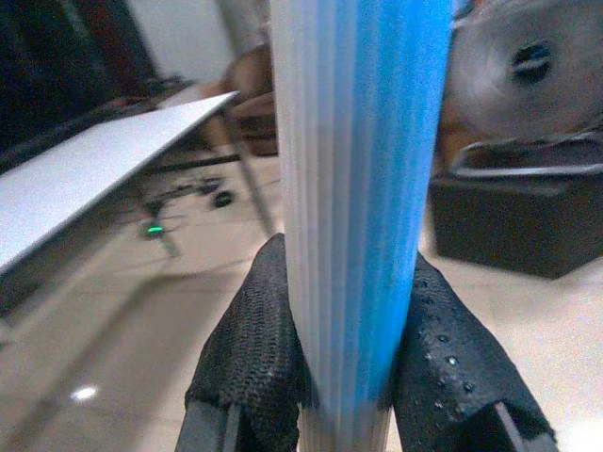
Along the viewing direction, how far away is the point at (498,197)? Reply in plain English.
The point at (498,197) sits 107.2 cm from the camera.
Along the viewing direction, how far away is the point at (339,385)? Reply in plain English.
The point at (339,385) sits 6.6 cm from the camera.
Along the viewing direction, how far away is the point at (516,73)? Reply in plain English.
The point at (516,73) sits 100.4 cm from the camera.
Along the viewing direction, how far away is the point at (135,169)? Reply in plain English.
The point at (135,169) sits 92.0 cm from the camera.
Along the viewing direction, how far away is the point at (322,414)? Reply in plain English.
The point at (322,414) sits 7.2 cm from the camera.
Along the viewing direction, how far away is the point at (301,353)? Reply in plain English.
The point at (301,353) sits 6.4 cm from the camera.
